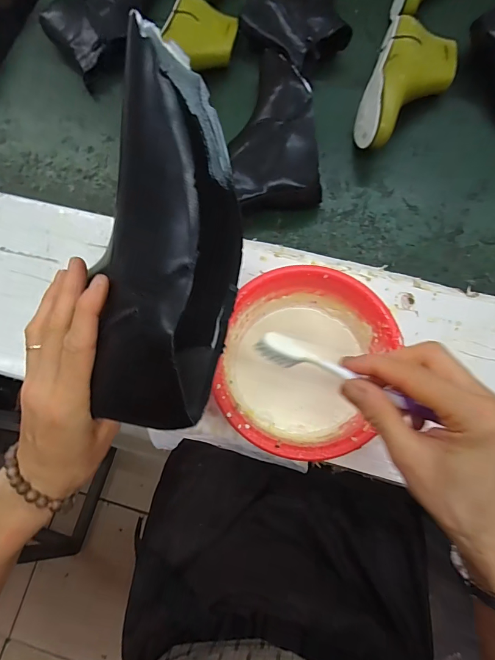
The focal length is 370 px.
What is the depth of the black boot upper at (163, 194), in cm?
25.5
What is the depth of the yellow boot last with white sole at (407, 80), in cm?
53.4
